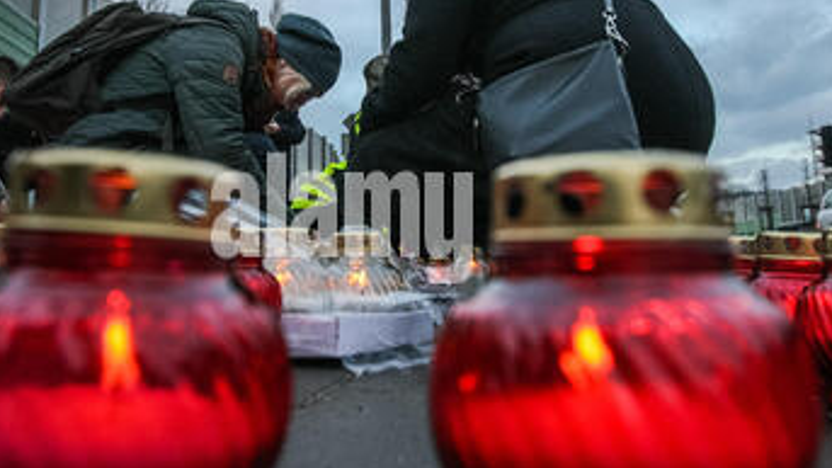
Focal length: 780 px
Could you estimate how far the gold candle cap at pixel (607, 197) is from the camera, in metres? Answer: approximately 0.25 metres
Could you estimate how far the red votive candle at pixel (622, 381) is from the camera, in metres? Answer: approximately 0.24 metres
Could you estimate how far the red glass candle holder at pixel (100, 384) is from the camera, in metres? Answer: approximately 0.24 metres
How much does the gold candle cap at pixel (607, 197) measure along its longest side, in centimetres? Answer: approximately 7 centimetres
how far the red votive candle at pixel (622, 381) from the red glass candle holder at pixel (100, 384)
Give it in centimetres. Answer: approximately 16 centimetres
